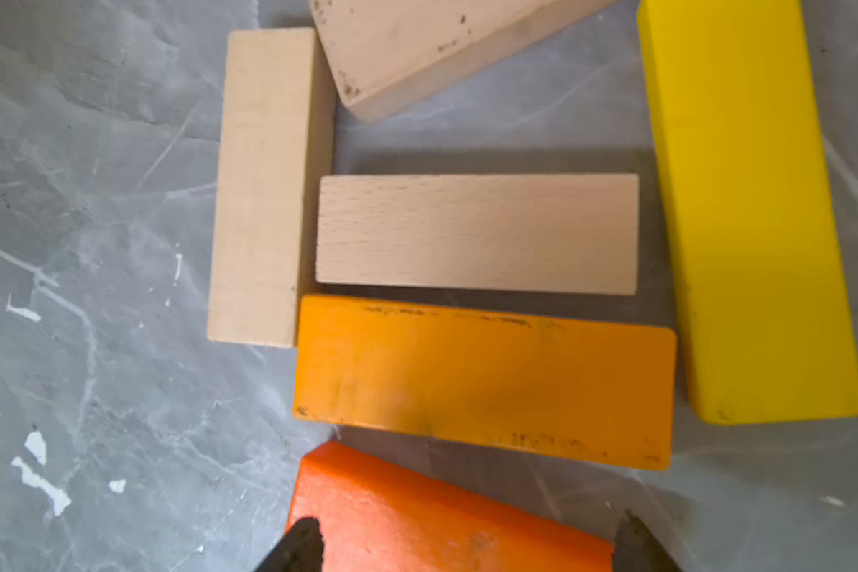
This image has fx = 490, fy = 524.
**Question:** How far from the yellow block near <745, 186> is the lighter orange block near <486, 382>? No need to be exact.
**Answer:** 69 millimeters

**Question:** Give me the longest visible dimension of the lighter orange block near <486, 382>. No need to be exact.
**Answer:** 88 millimeters

